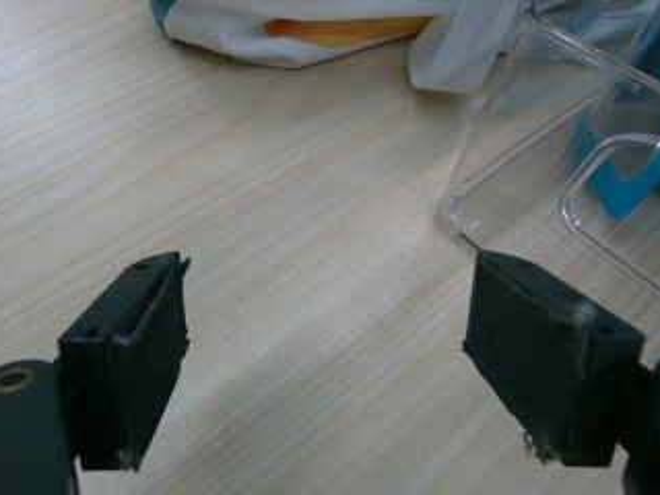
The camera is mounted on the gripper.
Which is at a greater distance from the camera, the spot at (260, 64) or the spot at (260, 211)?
the spot at (260, 64)
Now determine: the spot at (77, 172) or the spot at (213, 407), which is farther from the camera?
the spot at (77, 172)
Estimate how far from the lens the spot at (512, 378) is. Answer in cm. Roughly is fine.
8 cm
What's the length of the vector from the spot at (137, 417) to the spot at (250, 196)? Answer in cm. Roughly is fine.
11 cm
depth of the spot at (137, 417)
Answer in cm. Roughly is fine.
7 cm
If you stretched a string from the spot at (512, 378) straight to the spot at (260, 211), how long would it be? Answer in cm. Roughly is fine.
11 cm
